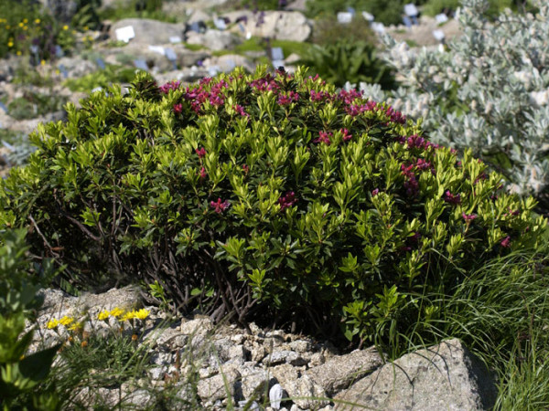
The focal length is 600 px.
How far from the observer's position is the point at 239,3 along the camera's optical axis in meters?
16.3

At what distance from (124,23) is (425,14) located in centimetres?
807

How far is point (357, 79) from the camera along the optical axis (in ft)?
24.3

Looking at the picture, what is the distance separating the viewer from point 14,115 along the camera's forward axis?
26.2 feet

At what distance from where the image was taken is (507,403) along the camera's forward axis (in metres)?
2.64

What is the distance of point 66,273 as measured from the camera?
12.0 feet

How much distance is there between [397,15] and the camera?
50.4 ft

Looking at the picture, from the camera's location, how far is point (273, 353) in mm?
3006

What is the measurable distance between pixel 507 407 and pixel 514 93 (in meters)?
2.70

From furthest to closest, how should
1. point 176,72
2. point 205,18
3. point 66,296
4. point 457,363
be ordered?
point 205,18, point 176,72, point 66,296, point 457,363

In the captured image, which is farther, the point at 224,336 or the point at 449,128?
the point at 449,128

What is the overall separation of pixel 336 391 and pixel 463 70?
341 cm

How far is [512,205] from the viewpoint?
10.8 feet

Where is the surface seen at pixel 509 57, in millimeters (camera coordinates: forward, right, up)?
(5102, 2012, 1275)

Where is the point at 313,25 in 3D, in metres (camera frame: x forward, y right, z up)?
(13.43, 0.88, 4.08)

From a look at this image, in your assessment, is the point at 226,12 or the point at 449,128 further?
the point at 226,12

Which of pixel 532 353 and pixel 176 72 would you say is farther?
pixel 176 72

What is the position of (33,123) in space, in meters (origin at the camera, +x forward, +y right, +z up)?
(7.63, -3.09, 1.05)

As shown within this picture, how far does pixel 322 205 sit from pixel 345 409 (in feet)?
3.06

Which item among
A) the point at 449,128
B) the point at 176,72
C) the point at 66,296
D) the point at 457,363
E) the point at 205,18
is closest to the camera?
the point at 457,363

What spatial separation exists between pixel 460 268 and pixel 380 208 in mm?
590

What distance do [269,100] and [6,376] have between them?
2.03 m

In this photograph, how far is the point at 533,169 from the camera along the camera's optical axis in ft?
14.6
